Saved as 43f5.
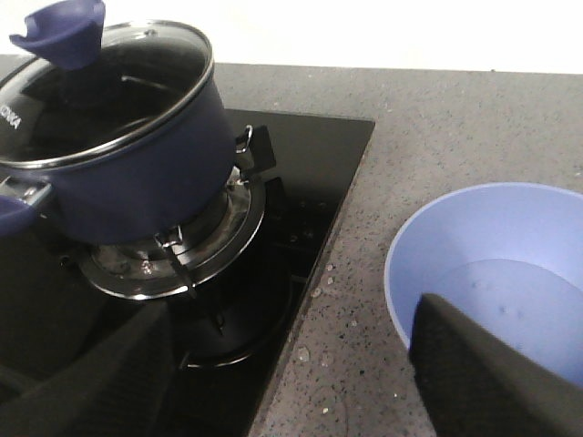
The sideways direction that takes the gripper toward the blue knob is left.
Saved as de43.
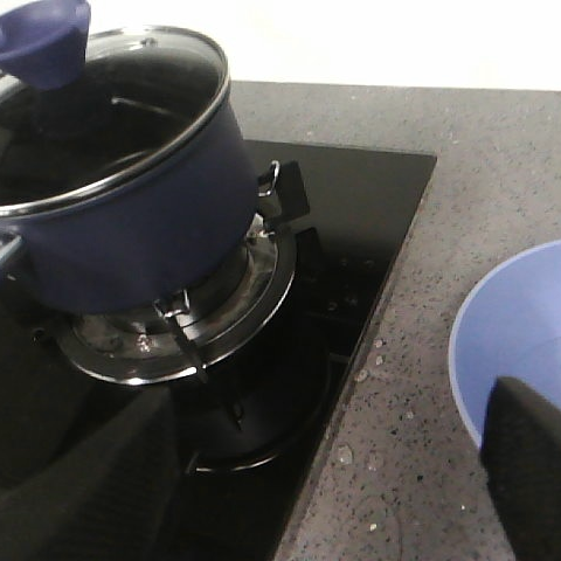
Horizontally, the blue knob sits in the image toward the left.
